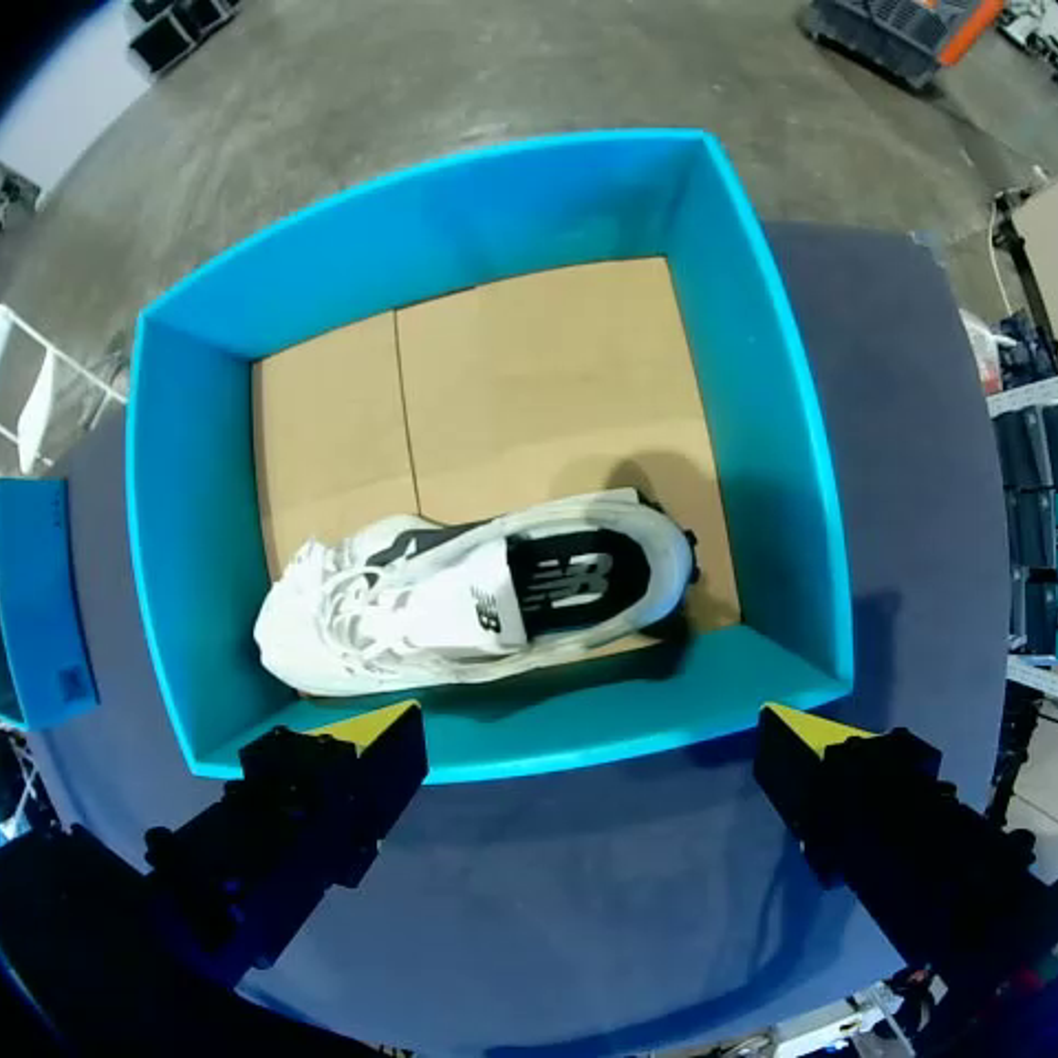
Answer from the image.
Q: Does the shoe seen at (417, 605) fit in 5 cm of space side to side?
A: nope
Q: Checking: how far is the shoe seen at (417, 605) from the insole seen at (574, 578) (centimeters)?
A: Roughly 9.2 cm.
